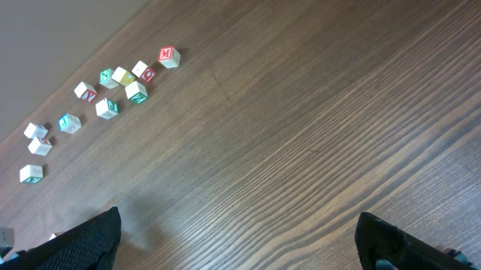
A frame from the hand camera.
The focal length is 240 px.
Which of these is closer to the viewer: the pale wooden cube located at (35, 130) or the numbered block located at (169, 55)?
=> The numbered block is closer.
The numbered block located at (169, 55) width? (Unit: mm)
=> The numbered block located at (169, 55): about 41 mm.
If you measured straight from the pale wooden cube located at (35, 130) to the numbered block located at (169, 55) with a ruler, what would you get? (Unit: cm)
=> Looks like 37.5 cm.
